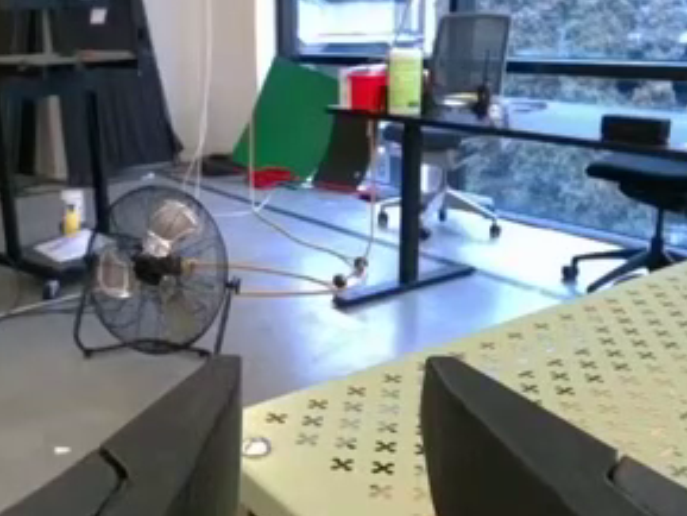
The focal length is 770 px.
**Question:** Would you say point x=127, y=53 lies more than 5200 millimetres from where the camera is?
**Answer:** No.

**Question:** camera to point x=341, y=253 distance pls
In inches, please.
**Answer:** 148.1 inches.

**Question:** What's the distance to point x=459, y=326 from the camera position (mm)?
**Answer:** 2973 millimetres.

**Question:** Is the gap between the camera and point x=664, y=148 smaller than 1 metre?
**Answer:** No.

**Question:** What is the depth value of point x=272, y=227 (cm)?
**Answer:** 424.6 centimetres.

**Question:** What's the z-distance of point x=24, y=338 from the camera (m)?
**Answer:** 2.723 metres.

